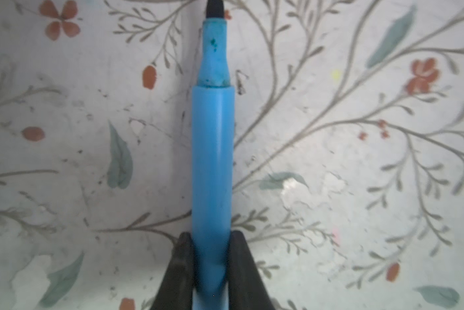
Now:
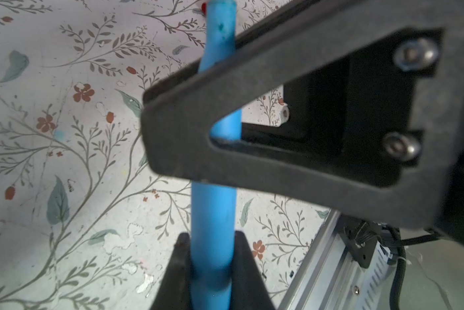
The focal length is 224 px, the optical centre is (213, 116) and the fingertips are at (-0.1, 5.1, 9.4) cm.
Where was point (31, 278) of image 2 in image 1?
[181, 213]
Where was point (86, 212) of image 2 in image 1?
[262, 136]
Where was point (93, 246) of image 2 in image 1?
[266, 192]
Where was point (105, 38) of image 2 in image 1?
out of view
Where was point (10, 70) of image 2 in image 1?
out of view
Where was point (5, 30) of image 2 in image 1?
out of view
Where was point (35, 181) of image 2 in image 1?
[187, 64]
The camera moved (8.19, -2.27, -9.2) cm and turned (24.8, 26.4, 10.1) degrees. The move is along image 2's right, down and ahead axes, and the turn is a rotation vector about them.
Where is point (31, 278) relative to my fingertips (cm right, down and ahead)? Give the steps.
Match in image 1: (181, 213)
Lens distortion: small
Without the rotation = (181, 213) rotated by (-24.8, -26.4, -10.1) degrees = (57, 438)
Disparity in y = 438 - 278 = 160 px
Pixels from centre = 438 - 116 = 322 px
Depth = (focal length * move down - pixels from centre * move ahead) / disparity = (224 * (-2.27) - 322 * (-9.2)) / 160 = (-508.48 - (-2962.4)) / 160 = 2453.92 / 160 = 15.3 cm
Right of the camera ~ -12.4 cm
Down from the camera ~ 10.4 cm
From the fingertips = (right, down, depth) - fingertips = (-12.4, 10.4, 15.3) - (-0.1, 5.1, 9.4) = (-12.3, 5.3, 5.9) cm
Would the fingertips close on that exact spot? no
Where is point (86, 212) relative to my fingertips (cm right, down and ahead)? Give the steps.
Match in image 1: (262, 136)
Lens distortion: small
Without the rotation = (262, 136) rotated by (-24.8, -26.4, -10.1) degrees = (168, 245)
Disparity in x = 168 - 86 = 82 px
Pixels from centre = 168 - 213 = -45 px
Depth = (focal length * move right - pixels from centre * move ahead) / disparity = (224 * 8.19 - (-45) * (-9.2)) / 82 = (1834.56 - 414) / 82 = 1420.56 / 82 = 17.3 cm
Right of the camera ~ -9.7 cm
Down from the camera ~ 6.9 cm
From the fingertips = (right, down, depth) - fingertips = (-9.7, 6.9, 17.3) - (-0.1, 5.1, 9.4) = (-9.6, 1.8, 7.9) cm
Would the fingertips close on that exact spot? no
